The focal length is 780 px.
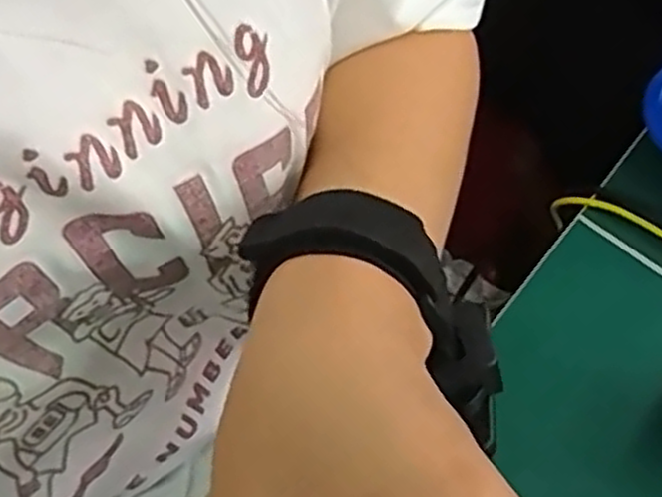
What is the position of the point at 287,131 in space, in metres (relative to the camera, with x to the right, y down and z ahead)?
(-0.012, -0.036, 0.247)

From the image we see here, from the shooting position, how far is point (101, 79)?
207mm

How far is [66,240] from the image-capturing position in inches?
8.92

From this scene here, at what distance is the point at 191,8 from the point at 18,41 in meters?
0.043

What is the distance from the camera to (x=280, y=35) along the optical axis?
0.755ft

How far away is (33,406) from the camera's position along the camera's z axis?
0.818ft

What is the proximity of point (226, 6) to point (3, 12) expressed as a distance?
0.180 feet

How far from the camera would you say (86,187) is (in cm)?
21.1

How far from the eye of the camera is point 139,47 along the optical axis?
0.690 ft

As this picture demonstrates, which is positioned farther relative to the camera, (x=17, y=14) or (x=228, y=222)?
(x=228, y=222)

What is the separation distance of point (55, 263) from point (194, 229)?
38 millimetres

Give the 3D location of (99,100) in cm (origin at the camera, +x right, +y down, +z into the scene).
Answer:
(-5.7, -3.7, 20.8)

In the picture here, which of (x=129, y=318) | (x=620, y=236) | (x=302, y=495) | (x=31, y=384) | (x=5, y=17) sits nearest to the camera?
(x=302, y=495)

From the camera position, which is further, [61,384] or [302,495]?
[61,384]

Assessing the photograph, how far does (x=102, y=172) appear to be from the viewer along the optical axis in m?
0.212

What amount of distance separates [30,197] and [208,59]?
5.8cm

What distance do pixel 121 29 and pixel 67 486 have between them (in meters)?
0.165

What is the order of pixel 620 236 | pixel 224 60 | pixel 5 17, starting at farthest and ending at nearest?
pixel 620 236
pixel 224 60
pixel 5 17

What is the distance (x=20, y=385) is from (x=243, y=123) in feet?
0.330

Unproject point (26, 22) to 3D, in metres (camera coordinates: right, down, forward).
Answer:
(-0.068, -0.051, 0.192)

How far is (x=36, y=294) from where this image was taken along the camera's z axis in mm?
231

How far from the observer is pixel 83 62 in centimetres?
20.3
